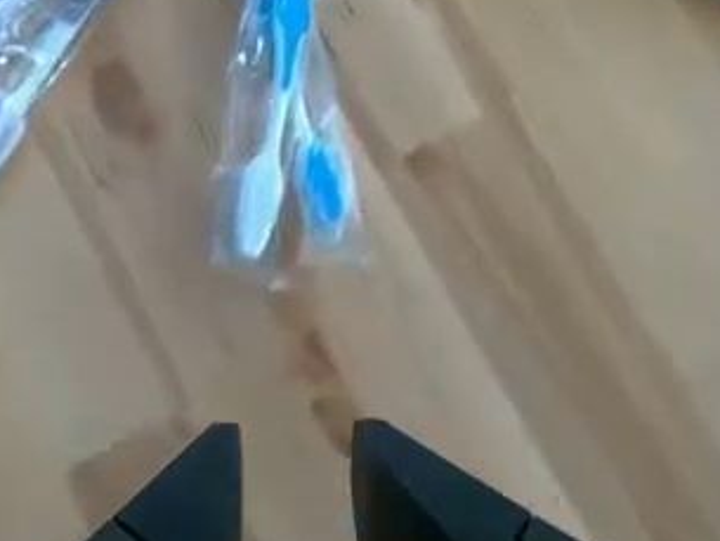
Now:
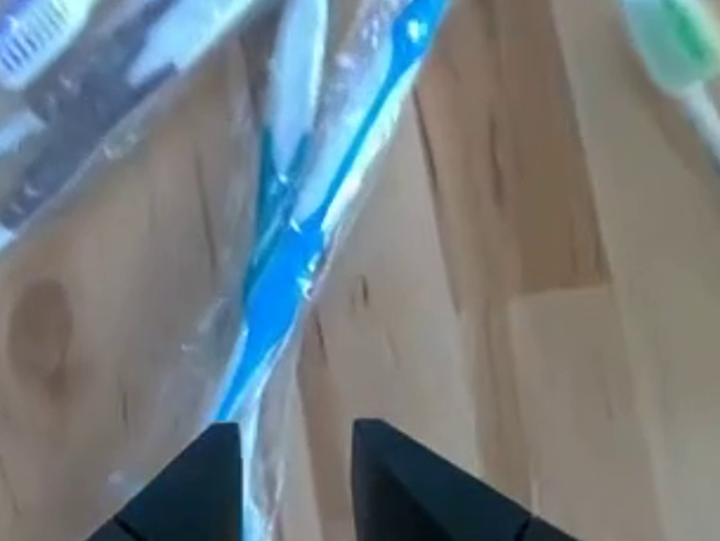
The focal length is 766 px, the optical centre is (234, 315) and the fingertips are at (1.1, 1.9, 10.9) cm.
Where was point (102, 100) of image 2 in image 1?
out of view
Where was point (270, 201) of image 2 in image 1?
out of view
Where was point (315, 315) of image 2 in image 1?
[319, 23]
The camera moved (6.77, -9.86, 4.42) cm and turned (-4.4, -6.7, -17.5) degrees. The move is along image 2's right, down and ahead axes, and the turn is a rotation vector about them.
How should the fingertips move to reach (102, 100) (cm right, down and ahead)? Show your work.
Same point in image 1: out of view, so can't triangulate
Estimated depth ≈ 20.1 cm
Right of the camera = (x - centre x) * depth / focal length = (102 - 234) * 20.1 / 766 = -3.5 cm
Down from the camera = (y - centre y) * depth / focal length = (100 - 315) * 20.1 / 766 = -5.6 cm
Offset = (right, down, depth) - fingertips = (-3.5, -5.6, 20.1) - (1.1, 1.9, 10.9) = (-4.6, -7.5, 9.2) cm
Between the fingers? no
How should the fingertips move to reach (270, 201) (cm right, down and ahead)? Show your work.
Same point in image 1: out of view, so can't triangulate
Estimated depth ≈ 19.5 cm
Right of the camera = (x - centre x) * depth / focal length = (270 - 234) * 19.5 / 766 = 0.9 cm
Down from the camera = (y - centre y) * depth / focal length = (201 - 315) * 19.5 / 766 = -2.9 cm
Offset = (right, down, depth) - fingertips = (0.9, -2.9, 19.5) - (1.1, 1.9, 10.9) = (-0.2, -4.8, 8.6) cm
Between the fingers? no
